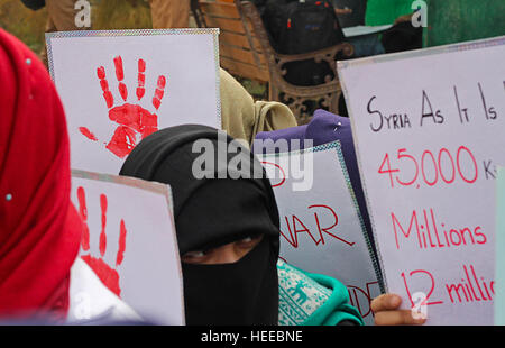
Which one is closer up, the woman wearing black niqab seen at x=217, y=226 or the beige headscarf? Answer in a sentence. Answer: The nearer one is the woman wearing black niqab.
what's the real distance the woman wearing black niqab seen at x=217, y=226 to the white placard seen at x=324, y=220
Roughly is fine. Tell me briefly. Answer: roughly 0.3m
